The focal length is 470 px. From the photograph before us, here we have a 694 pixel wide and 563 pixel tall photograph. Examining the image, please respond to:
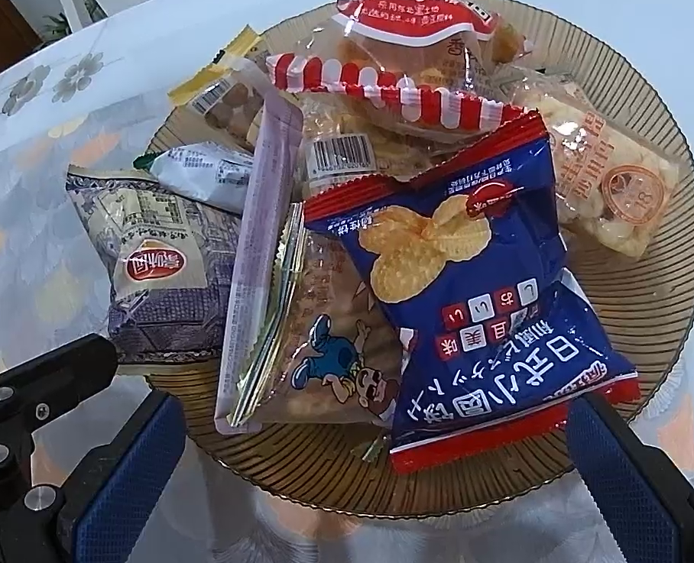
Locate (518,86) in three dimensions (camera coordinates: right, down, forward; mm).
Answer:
(65, -74, 160)

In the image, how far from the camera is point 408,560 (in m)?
0.19

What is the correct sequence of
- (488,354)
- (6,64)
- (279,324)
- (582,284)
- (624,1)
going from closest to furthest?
1. (488,354)
2. (279,324)
3. (582,284)
4. (624,1)
5. (6,64)

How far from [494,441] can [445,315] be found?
0.06 meters

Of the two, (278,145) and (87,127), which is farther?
(87,127)

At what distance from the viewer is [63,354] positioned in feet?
0.41

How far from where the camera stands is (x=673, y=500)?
0.197 feet

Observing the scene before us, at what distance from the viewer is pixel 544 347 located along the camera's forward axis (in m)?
0.14

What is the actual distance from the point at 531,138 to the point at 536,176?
12mm

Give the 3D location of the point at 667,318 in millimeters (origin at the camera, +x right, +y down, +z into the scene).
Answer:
(122, 15, 151)

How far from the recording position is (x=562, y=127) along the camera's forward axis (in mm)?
157

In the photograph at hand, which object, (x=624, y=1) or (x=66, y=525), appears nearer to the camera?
(x=66, y=525)

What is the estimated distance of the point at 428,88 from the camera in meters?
0.16

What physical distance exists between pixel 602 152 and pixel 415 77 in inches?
3.11

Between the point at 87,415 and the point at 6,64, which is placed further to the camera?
the point at 6,64

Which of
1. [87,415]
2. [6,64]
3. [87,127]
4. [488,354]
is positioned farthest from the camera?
[6,64]

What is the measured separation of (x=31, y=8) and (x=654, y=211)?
2107mm

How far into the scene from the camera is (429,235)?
14.7 cm

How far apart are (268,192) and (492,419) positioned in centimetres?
12.2

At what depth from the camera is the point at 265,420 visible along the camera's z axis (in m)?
0.15

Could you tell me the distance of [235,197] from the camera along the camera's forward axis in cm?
20.2

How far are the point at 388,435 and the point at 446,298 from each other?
0.242 ft

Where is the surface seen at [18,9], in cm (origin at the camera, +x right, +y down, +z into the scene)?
(-132.6, -105.6, 130.3)
